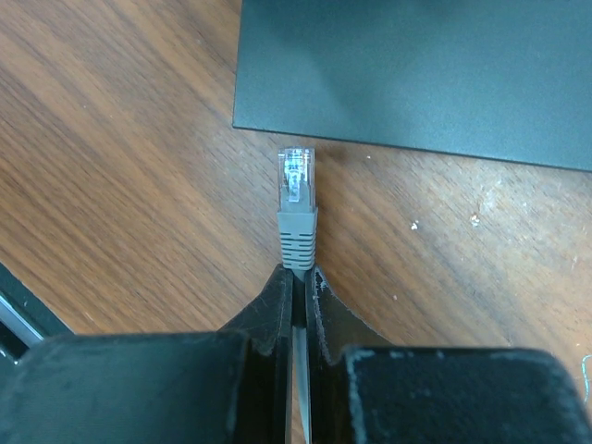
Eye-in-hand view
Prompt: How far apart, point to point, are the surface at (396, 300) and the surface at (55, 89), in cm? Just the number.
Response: 17.0

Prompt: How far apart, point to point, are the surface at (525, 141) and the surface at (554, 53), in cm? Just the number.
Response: 2.6

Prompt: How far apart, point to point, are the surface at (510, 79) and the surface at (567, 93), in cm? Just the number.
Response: 1.7

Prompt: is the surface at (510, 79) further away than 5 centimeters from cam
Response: yes

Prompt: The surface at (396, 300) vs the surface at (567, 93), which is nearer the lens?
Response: surface at (567, 93)

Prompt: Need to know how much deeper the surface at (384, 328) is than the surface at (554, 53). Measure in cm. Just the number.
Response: 4.4

